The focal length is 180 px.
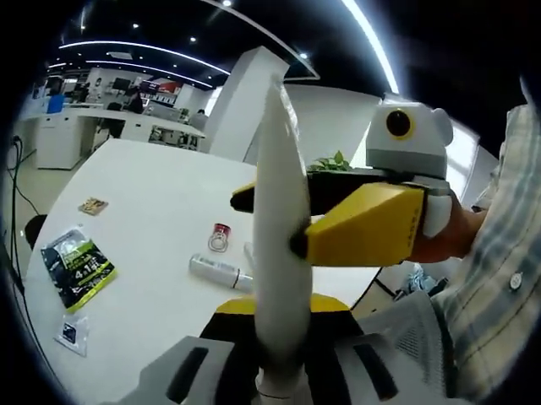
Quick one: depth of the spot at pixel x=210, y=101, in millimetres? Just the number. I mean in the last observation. 4666
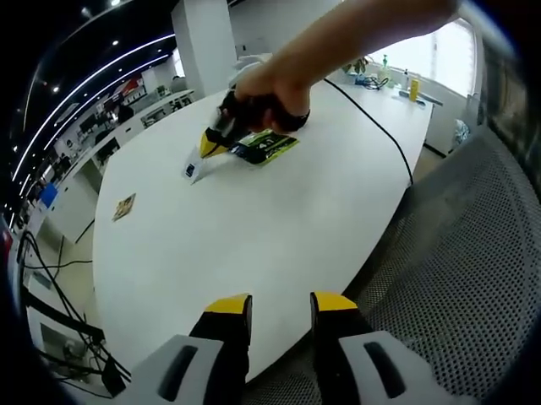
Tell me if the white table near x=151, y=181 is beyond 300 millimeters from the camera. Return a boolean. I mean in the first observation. true
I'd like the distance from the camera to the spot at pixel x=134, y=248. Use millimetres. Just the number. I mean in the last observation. 211
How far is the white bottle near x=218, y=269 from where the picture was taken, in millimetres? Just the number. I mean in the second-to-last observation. 262
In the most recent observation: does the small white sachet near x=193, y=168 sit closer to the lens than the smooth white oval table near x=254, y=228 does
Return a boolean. false
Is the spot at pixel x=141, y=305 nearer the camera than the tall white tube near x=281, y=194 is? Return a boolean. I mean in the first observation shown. false
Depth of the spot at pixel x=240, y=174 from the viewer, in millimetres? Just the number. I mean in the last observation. 286
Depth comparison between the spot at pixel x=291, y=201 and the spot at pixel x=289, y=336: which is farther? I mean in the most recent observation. spot at pixel x=291, y=201
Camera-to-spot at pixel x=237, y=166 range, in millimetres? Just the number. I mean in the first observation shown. 1111
